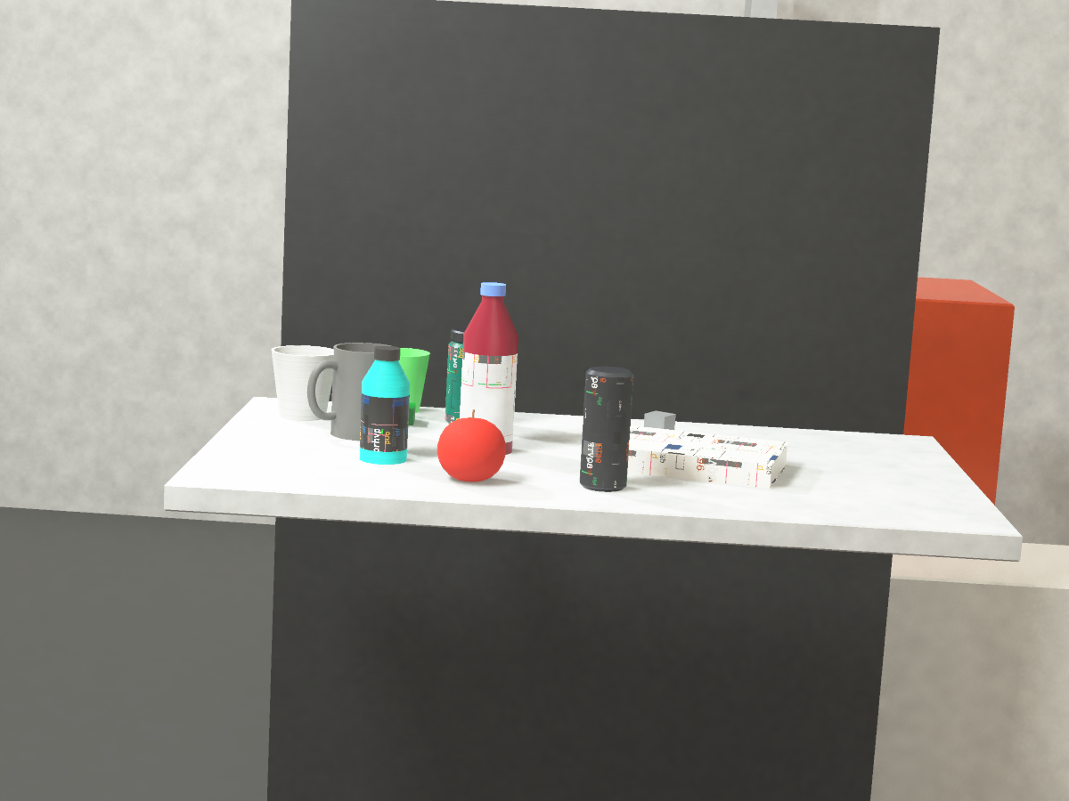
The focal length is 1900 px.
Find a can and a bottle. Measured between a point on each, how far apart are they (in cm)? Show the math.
Can: at (606, 429), depth ~ 208.7 cm
Bottle: at (385, 409), depth ~ 216.9 cm
Offset in the image plane ~ 25.1 cm
Depth offset = 216.9 - 208.7 = 8.2 cm
Distance = sqrt(offset in the image plane**2 + depth offset**2) = sqrt(25.1**2 + 8.2**2) = 26.4 cm
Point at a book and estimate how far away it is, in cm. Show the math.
Location: (705, 457)
Edge pixels: (629, 449), (785, 466)
Span in the image = sqrt((785 - 629)**2 + (466 - 449)**2) = 157 px
True span ~ 19.2 cm
Depth = focal length * true span / span in the image = 1900 * 19.2 / 157 = 232.4 cm
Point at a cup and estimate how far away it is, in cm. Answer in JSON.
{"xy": [297, 378], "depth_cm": 239.1}
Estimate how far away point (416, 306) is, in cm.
281.7
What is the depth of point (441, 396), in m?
2.839
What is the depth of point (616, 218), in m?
2.784
